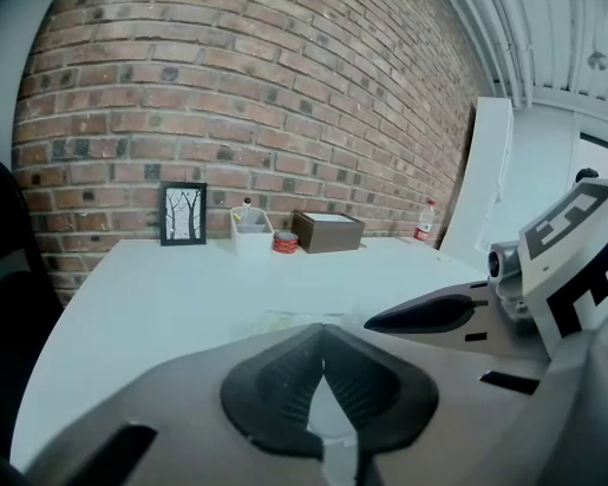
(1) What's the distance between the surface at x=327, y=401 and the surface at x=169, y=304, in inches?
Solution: 10.1in
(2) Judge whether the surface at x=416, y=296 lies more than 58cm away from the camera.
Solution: Nope
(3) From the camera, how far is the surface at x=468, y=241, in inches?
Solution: 39.4in
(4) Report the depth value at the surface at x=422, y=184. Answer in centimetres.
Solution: 83.8cm
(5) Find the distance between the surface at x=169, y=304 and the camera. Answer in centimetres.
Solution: 23.7cm
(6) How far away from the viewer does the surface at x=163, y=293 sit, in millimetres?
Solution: 255mm
